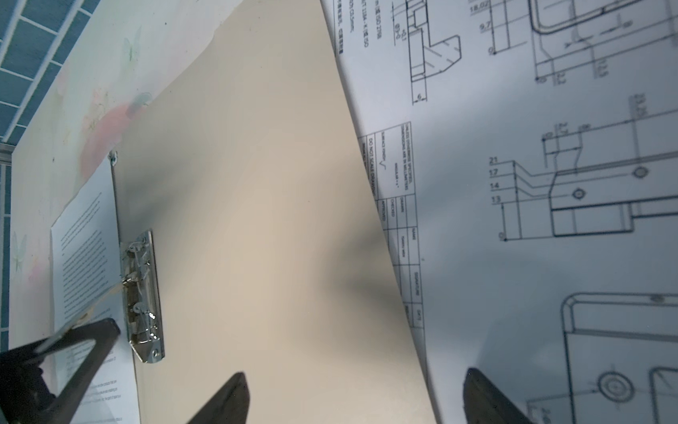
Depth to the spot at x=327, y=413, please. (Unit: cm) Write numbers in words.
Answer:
Thirteen centimetres.
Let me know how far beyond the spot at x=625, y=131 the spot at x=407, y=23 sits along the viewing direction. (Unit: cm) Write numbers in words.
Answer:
Five centimetres.
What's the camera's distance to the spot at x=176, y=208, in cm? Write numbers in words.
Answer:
Twenty-two centimetres.
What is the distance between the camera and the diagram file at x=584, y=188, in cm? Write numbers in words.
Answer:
Nine centimetres.
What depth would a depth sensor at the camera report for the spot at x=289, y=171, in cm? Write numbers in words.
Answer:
Sixteen centimetres.
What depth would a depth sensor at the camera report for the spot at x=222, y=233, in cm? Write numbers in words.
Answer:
Nineteen centimetres.
